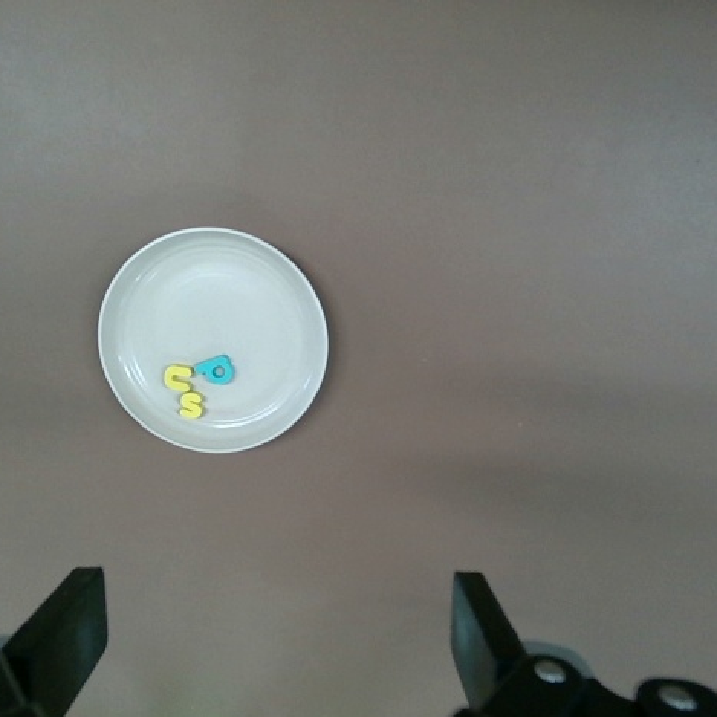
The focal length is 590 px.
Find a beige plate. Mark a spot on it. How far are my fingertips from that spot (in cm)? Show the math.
Where the fingertips would meet: pixel (284, 584), depth ≈ 16.4 cm
Beige plate: pixel (213, 340), depth ≈ 53.1 cm
Forward = object depth - fingertip depth = 53.1 - 16.4 = 36.7 cm
Right of the fingertips ≈ -8.8 cm
Down from the fingertips ≈ -8.6 cm
Total distance = √(forward² + right² + down²) = √(36.7² + (-8.8)² + (-8.6)²) = 38.7 cm
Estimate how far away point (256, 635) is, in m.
0.606
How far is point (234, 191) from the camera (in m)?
0.503
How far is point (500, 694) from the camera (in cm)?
10.0
